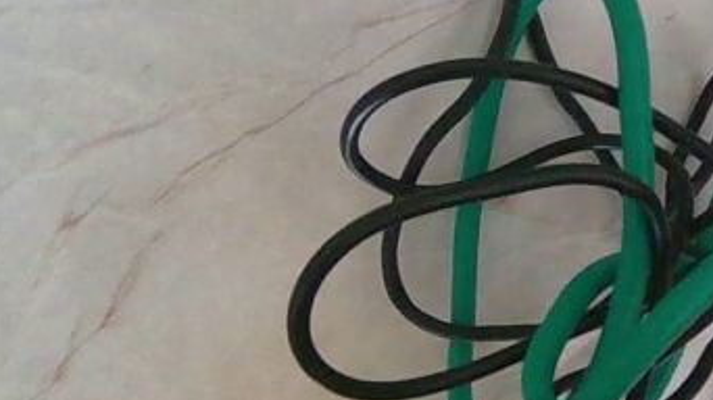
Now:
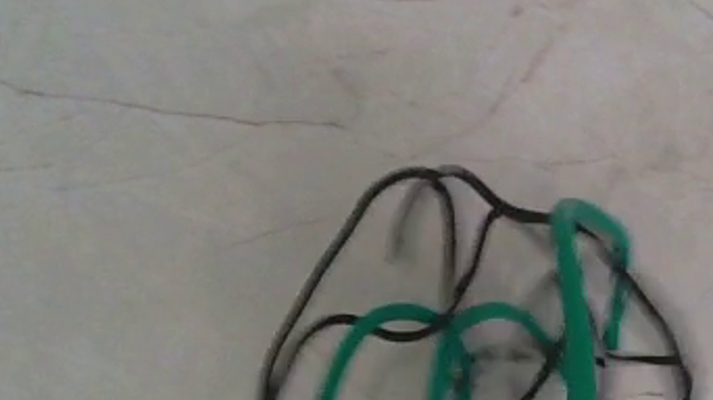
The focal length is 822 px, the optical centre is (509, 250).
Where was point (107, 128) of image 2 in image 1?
out of view
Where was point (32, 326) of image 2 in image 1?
out of view
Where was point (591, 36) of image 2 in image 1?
[209, 244]
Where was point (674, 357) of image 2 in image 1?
out of view
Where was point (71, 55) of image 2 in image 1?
out of view
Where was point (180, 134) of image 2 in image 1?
out of view
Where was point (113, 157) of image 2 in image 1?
out of view
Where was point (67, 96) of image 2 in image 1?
out of view
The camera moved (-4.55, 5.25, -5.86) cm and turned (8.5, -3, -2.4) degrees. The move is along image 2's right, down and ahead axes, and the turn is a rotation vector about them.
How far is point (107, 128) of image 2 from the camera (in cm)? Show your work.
Match in image 1: out of view, so can't triangulate
Estimated depth ≈ 14.1 cm
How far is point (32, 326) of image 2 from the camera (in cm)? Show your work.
Match in image 1: out of view, so can't triangulate
Estimated depth ≈ 14.3 cm
